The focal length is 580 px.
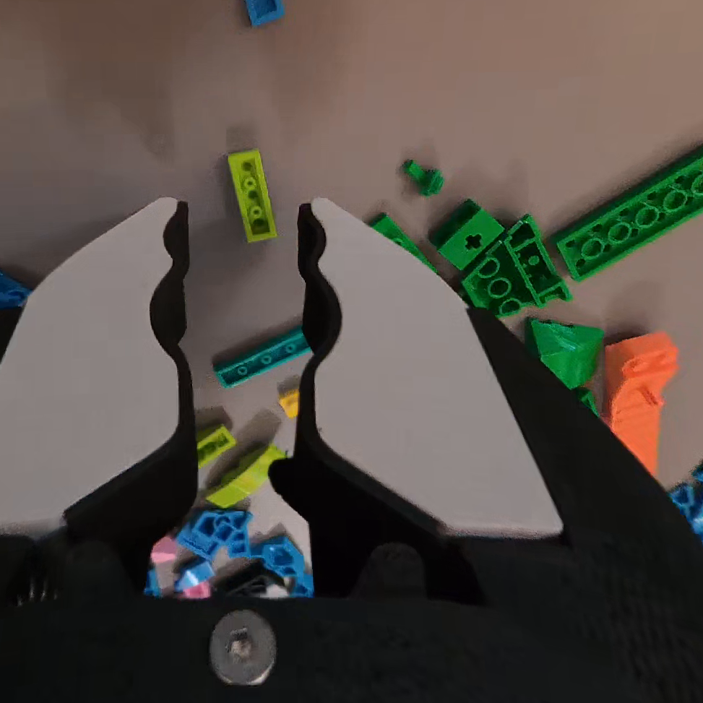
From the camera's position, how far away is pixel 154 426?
74 mm

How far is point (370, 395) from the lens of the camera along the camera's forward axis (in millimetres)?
83

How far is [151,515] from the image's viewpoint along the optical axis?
73 mm

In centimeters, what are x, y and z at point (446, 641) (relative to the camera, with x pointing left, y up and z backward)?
(-0.7, -2.4, -5.8)

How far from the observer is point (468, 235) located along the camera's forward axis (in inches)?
6.30

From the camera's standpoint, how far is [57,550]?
0.206 feet

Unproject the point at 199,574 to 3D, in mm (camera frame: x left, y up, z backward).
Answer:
(57, -77, -220)

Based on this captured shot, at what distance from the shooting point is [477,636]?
59 millimetres

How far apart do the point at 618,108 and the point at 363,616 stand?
149mm

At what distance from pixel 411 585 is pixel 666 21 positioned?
0.495 feet

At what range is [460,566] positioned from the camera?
70 millimetres

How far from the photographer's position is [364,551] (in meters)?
0.078

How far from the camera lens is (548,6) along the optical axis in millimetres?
137

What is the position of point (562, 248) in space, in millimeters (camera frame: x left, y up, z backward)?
(-57, 31, -172)
